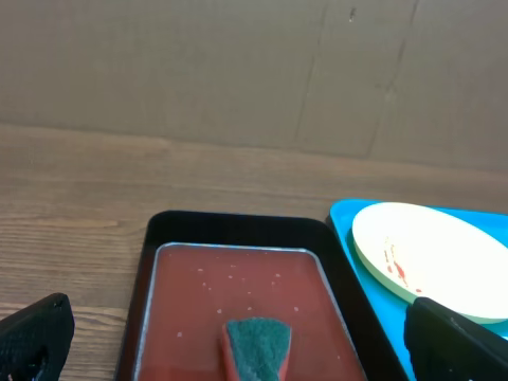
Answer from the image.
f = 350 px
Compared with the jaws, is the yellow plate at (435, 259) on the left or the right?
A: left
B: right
B
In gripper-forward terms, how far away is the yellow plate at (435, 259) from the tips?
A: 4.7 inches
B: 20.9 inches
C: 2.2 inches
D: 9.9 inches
D
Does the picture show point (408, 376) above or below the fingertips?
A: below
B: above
A
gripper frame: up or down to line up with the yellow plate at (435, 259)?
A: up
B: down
B
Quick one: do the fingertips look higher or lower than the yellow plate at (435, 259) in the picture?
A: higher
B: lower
B
